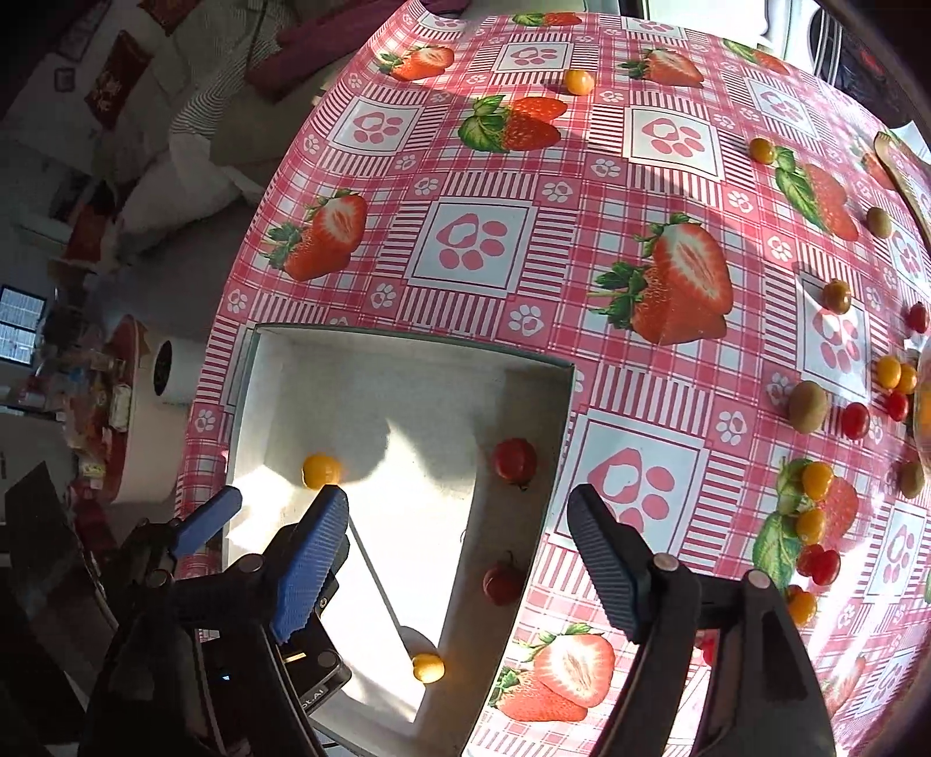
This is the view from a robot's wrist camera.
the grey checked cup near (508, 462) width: Not in view.
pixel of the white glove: Not in the image.
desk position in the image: (582, 193)
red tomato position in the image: (515, 460)
